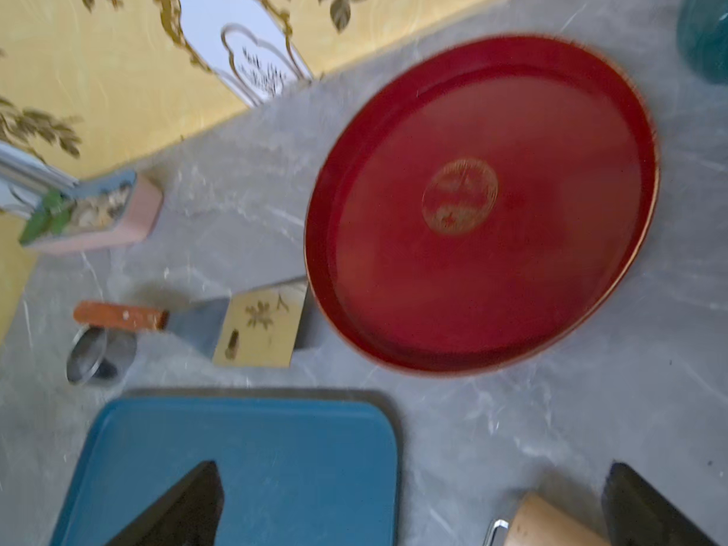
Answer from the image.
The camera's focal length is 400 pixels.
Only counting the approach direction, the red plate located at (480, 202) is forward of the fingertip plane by 267 millimeters.
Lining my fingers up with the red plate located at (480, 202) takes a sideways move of 62 millimeters to the right.
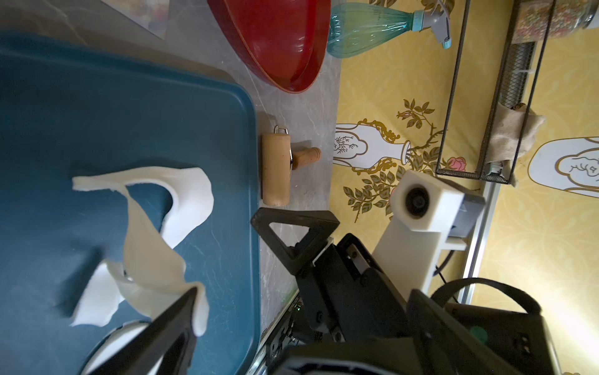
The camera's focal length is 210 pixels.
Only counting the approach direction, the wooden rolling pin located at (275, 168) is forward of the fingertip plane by 200 millimeters.
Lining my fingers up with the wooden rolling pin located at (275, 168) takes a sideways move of 35 millimeters to the left.
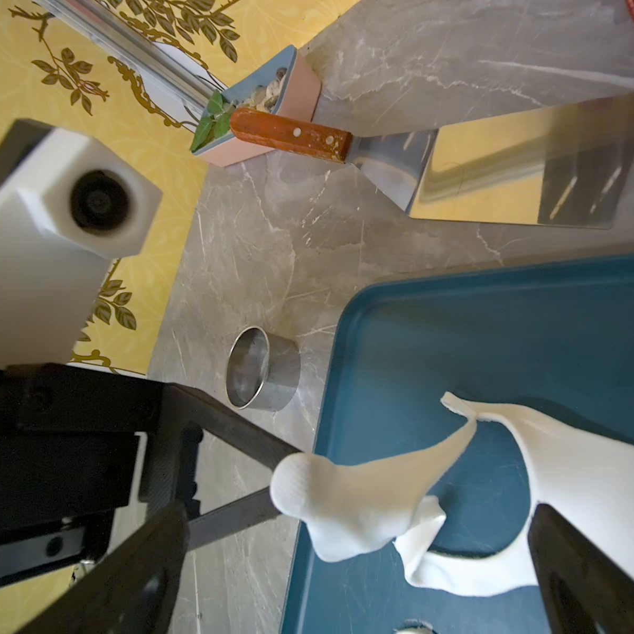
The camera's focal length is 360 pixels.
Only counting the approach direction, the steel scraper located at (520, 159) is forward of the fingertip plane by 181 millimeters.
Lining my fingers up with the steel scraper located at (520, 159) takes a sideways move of 104 millimeters to the right.
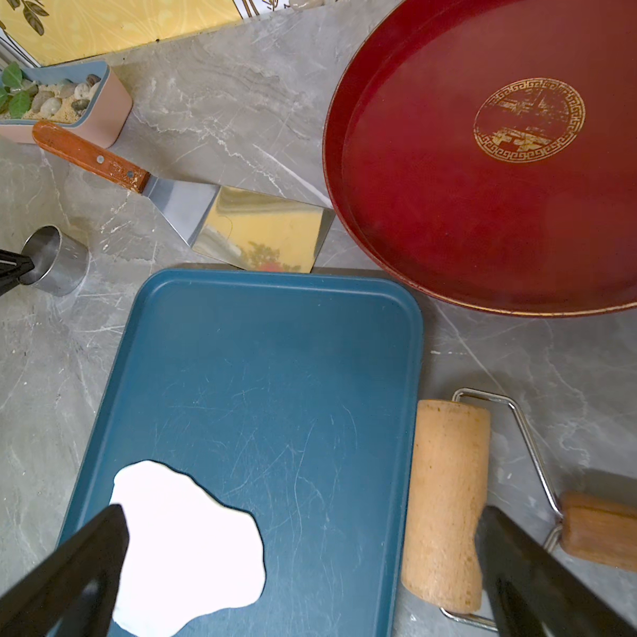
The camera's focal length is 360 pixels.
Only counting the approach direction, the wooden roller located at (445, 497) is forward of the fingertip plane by 68 millimeters.
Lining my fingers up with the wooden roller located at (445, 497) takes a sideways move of 78 millimeters to the right.
